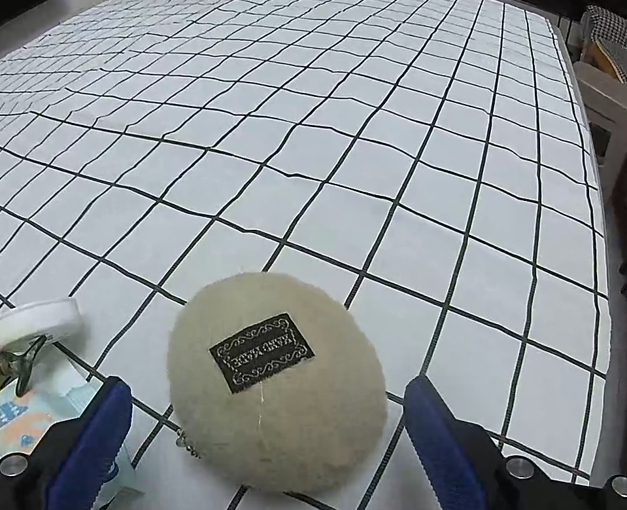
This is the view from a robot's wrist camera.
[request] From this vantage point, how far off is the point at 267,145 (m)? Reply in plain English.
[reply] It's about 0.239 m away.
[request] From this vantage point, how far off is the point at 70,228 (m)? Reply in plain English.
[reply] It's about 0.197 m away.
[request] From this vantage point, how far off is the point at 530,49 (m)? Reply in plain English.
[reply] It's about 0.397 m away.
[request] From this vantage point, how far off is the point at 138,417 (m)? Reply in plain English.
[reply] It's about 0.132 m away.
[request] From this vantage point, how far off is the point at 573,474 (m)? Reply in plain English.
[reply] It's about 0.115 m away.
